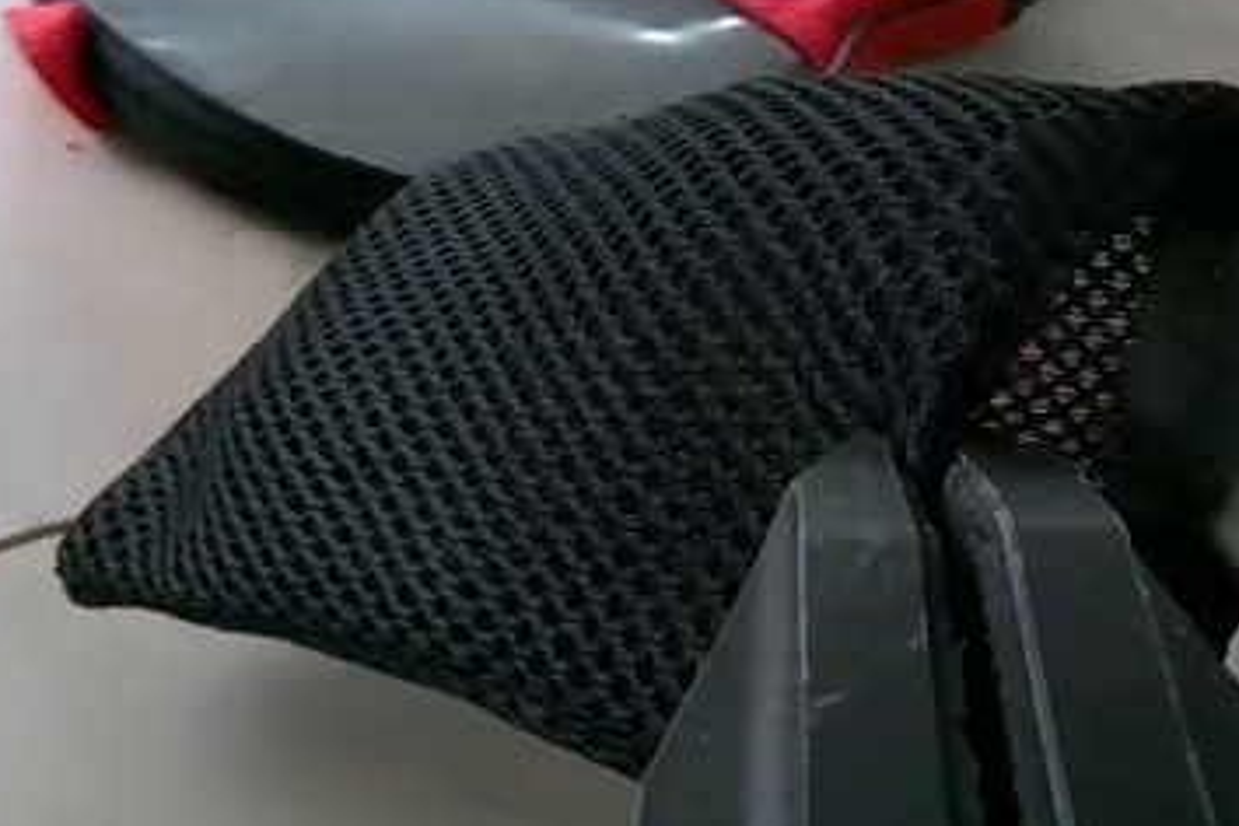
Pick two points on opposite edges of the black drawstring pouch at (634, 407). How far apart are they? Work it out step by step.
Actual span ≈ 10.2 cm
Endpoints: (277, 637), (1140, 84)
Span in the image = √((1140 - 277)² + (637 - 84)²) = 1025 px
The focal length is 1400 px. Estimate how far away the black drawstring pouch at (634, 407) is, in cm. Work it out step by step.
Depth = focal length · actual span / span in the image = 1400 · 10.2 / 1025 = 13.9 cm
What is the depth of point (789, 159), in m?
0.129
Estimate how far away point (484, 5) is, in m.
0.333
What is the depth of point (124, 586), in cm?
16.3
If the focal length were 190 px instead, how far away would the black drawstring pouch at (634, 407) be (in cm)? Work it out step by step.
Depth = focal length · actual span / span in the image = 190 · 10.2 / 1025 = 1.9 cm
